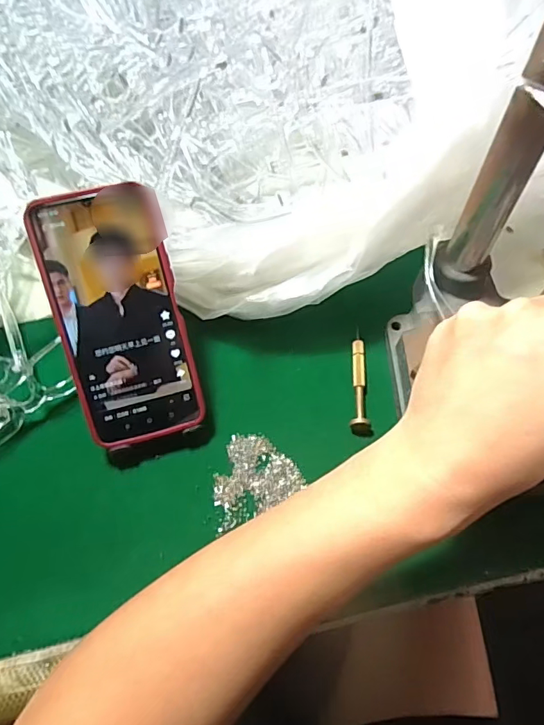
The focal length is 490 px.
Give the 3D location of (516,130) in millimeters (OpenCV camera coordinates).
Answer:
(140, -133, 279)

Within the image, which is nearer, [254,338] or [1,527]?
[1,527]

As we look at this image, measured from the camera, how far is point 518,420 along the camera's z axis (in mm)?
200

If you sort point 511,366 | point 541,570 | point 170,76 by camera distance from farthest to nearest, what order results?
point 170,76, point 541,570, point 511,366

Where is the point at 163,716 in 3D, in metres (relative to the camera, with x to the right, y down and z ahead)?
(-0.044, 0.144, 0.197)

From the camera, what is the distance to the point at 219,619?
209 mm

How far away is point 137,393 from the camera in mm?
337

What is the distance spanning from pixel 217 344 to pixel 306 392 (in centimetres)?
8.5

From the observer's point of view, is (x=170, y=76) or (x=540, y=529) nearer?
(x=540, y=529)

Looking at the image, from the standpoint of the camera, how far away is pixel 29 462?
1.183 ft

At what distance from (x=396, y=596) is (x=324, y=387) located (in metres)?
0.152

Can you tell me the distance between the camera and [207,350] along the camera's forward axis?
0.399 m

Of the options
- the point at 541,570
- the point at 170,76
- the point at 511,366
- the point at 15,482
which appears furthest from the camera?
the point at 170,76

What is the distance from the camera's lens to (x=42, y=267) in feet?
1.030

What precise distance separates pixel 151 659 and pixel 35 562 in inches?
6.52

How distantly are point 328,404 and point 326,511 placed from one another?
0.513 ft

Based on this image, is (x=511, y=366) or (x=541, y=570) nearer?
(x=511, y=366)

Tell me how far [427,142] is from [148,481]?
30.8cm

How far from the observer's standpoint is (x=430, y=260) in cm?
34.9

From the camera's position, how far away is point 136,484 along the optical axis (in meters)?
0.345

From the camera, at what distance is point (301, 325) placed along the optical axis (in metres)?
0.406

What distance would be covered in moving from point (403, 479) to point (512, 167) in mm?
206

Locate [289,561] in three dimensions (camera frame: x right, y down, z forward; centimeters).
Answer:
(0.8, 8.7, 21.2)
